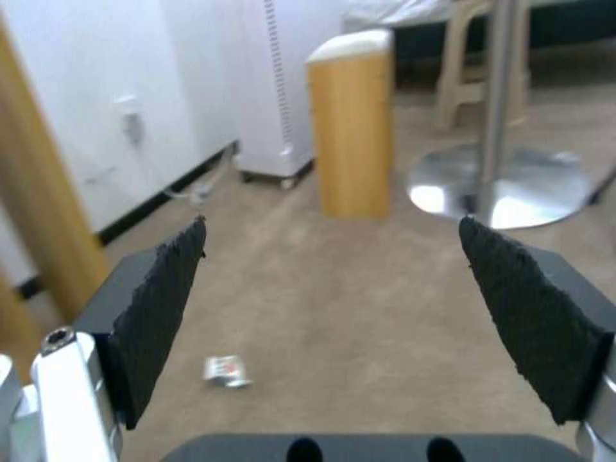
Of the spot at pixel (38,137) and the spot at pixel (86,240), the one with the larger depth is the spot at pixel (86,240).
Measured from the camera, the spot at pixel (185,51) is 1.487 m away.
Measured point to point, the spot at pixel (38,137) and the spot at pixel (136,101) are 0.899 m apart.
